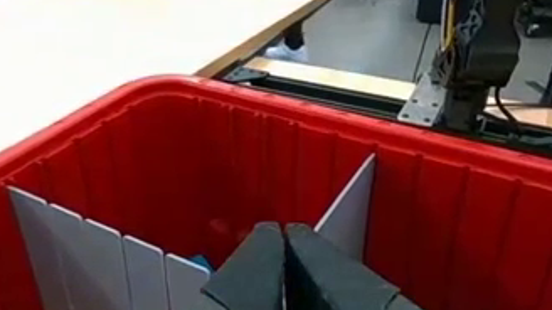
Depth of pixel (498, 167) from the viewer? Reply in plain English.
From the lens, pixel (498, 167) is about 37.0 cm away.
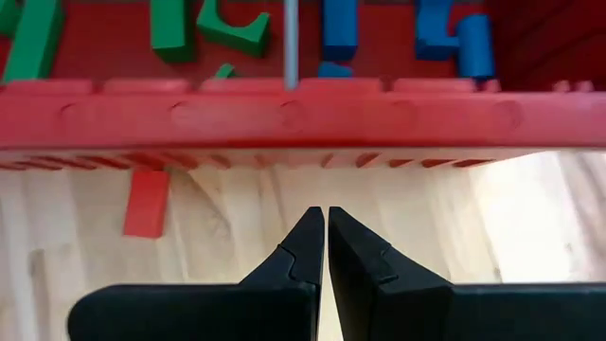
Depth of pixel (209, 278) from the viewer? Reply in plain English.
From the lens, pixel (209, 278) is about 27.9 cm away.
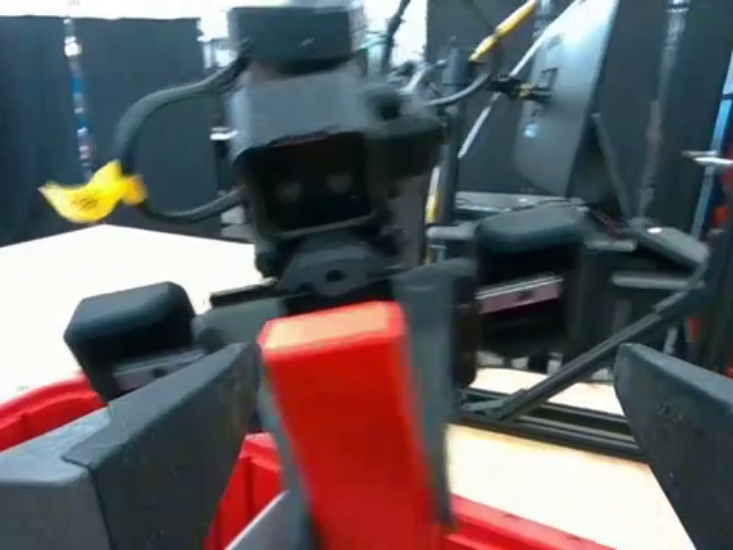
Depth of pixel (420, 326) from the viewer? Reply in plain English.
From the lens, pixel (420, 326) is about 15.0 cm away.
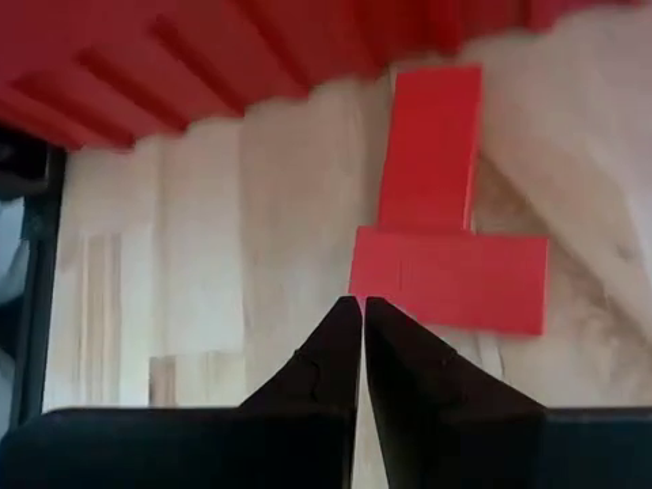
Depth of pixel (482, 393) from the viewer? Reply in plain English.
From the lens, pixel (482, 393) is about 6.1 cm away.
